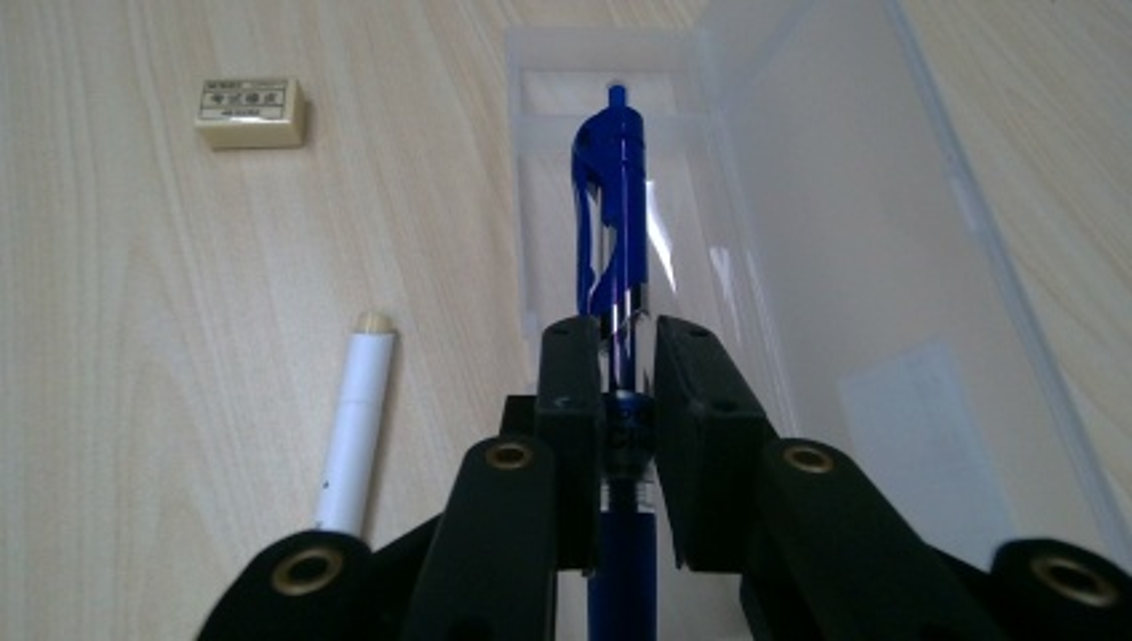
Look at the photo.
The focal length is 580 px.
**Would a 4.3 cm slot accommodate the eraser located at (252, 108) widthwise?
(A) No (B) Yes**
B

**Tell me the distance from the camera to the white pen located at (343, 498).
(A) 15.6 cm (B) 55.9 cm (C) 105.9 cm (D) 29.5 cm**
A

